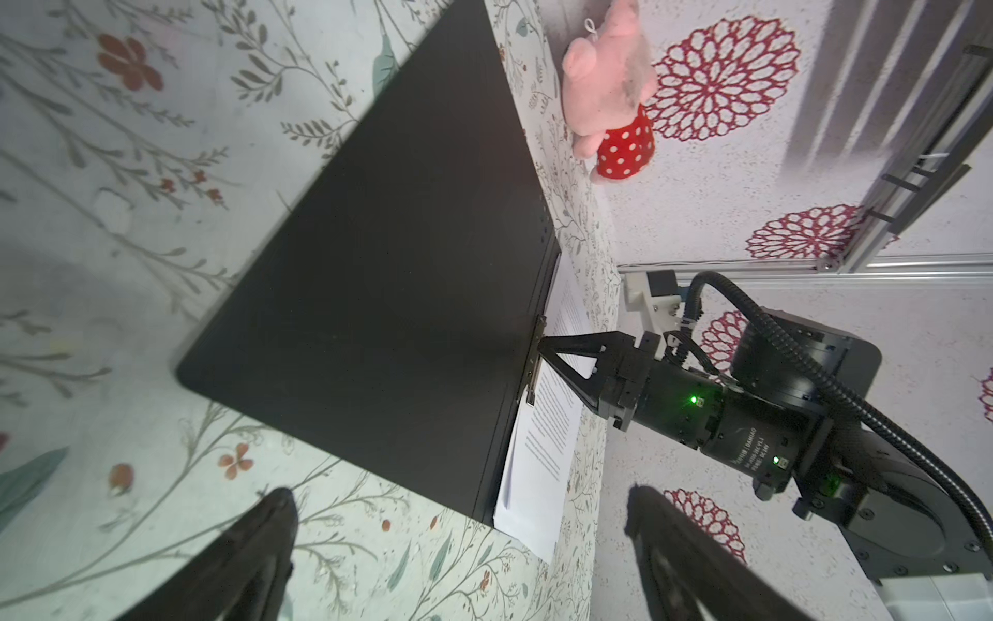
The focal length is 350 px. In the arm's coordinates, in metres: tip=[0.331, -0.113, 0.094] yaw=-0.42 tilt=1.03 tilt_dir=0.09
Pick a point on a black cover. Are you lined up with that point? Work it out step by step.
Black cover: pixel (363, 343)
Going straight down, the gripper lands at: (281, 435)
Error right in the picture ≈ 0.043 m
Error up in the picture ≈ 0.030 m
Picture right, in the arm's axes = (cos(yaw), sin(yaw)) = (cos(-0.42), sin(-0.42)) = (0.913, -0.408)
Picture up, in the arm's axes = (-sin(yaw), cos(yaw)) = (0.408, 0.913)
Move = error right × picture right + error up × picture up = 0.043 × (0.913, -0.408) + 0.030 × (0.408, 0.913) = (0.051, 0.010) m
Goal = tip + move = (0.331, -0.113) + (0.051, 0.010) = (0.382, -0.103) m
Length of the move = √(0.051² + 0.010²) = 0.052 m
Lined up (within 0.02 m)? 0.052 ≥ 0.02, so no
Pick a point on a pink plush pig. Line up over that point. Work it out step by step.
Pink plush pig: pixel (608, 83)
Going straight down, the gripper lands at: (281, 435)
Error right in the picture ≈ 0.343 m
Error up in the picture ≈ 0.279 m
Picture right, in the arm's axes = (cos(yaw), sin(yaw)) = (cos(-0.42), sin(-0.42)) = (0.913, -0.408)
Picture up, in the arm's axes = (-sin(yaw), cos(yaw)) = (0.408, 0.913)
Move = error right × picture right + error up × picture up = 0.343 × (0.913, -0.408) + 0.279 × (0.408, 0.913) = (0.427, 0.115) m
Goal = tip + move = (0.331, -0.113) + (0.427, 0.115) = (0.758, 0.002) m
Length of the move = √(0.427² + 0.115²) = 0.442 m
Lined up before the move (within 0.02 m)? 0.442 ≥ 0.02, so no
